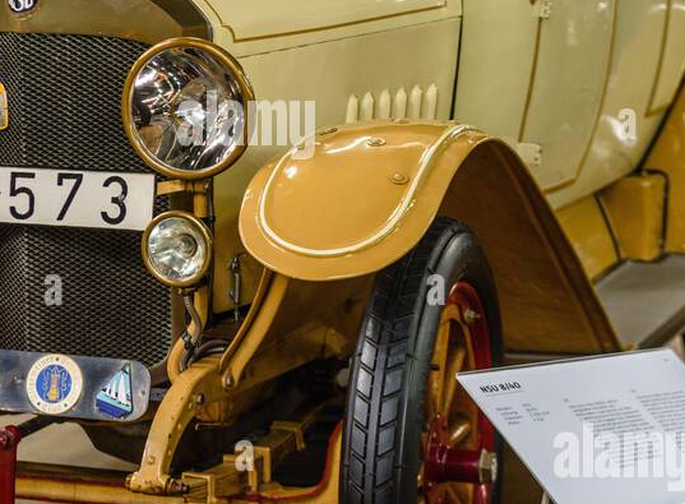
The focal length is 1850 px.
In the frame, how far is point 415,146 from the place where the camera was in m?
2.74

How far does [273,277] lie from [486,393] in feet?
1.65

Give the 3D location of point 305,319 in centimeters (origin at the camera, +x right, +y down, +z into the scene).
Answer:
(-6, 11, 297)

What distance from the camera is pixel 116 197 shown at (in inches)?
110

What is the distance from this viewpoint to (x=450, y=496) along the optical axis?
305 cm

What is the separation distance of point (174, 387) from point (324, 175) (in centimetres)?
38

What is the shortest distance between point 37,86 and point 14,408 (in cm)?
50

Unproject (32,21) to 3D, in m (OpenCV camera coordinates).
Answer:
(-0.48, -0.36, 2.83)

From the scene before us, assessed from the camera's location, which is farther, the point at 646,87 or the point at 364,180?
the point at 646,87

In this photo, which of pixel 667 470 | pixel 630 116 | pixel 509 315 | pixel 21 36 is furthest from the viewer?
pixel 630 116

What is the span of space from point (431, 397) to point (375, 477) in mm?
280

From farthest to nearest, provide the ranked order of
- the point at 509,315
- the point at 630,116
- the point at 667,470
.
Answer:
the point at 630,116 > the point at 509,315 > the point at 667,470

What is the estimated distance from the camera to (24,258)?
9.50ft

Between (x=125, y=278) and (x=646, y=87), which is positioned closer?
(x=125, y=278)

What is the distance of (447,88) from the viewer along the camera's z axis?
11.2ft

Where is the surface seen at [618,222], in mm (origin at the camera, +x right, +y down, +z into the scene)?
(652, -70, 4435)

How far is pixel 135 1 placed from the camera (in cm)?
280

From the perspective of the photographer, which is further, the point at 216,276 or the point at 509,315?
the point at 509,315

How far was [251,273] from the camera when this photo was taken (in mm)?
2976

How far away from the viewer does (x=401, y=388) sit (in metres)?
2.60

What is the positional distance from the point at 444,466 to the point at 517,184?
53 centimetres

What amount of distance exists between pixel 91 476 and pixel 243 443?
0.82ft

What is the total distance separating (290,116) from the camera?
9.87ft
